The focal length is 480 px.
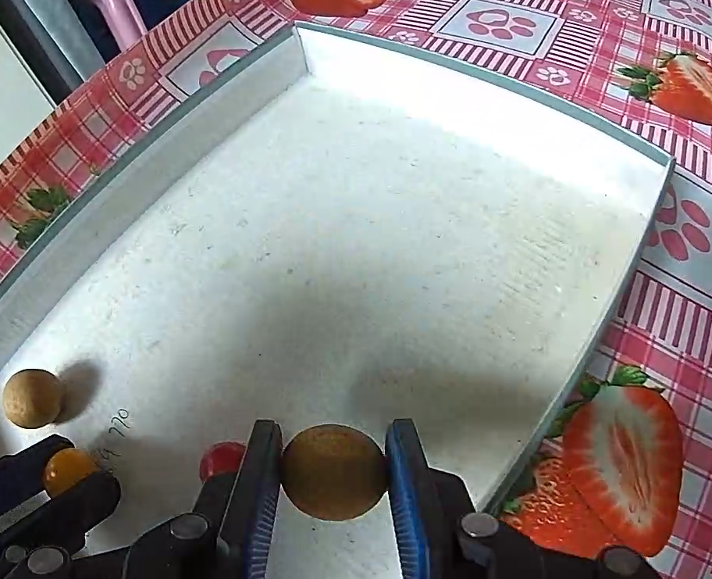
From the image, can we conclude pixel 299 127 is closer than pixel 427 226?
No

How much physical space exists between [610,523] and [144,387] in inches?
6.96

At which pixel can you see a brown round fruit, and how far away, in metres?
(332, 471), 0.111 metres

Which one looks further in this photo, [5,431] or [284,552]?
[5,431]

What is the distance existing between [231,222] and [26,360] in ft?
0.40

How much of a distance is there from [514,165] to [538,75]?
83mm

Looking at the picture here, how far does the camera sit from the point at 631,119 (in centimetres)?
21.4

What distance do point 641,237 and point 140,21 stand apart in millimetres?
1362

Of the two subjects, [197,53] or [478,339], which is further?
[197,53]

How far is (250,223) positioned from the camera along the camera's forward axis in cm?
20.6

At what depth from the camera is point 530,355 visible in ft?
0.52

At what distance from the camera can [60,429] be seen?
16.8 cm

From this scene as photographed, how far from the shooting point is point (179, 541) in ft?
0.23

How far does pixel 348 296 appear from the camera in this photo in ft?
0.59

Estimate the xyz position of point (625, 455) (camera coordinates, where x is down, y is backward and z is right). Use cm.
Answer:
(5.5, -13.7, 9.2)

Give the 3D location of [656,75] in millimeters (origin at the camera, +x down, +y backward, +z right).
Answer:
(-132, -230, 185)

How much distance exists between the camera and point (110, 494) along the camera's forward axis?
0.451 feet

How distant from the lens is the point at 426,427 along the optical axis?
151 millimetres
